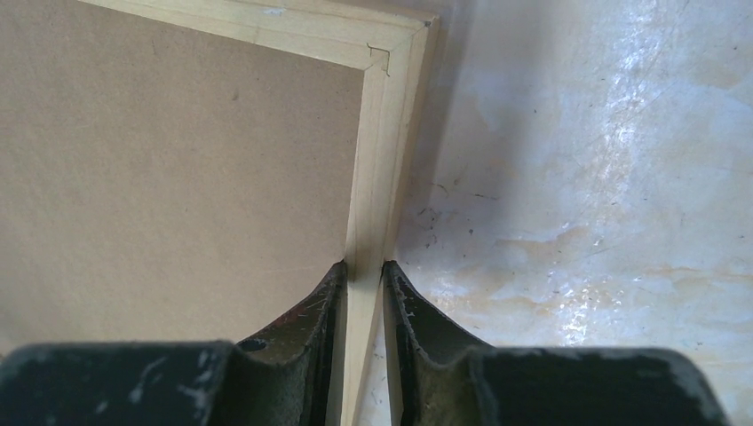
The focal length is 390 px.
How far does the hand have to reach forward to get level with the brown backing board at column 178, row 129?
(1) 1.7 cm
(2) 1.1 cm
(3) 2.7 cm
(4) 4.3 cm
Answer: 4
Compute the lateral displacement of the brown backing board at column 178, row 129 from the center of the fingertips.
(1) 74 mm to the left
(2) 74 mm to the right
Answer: 1
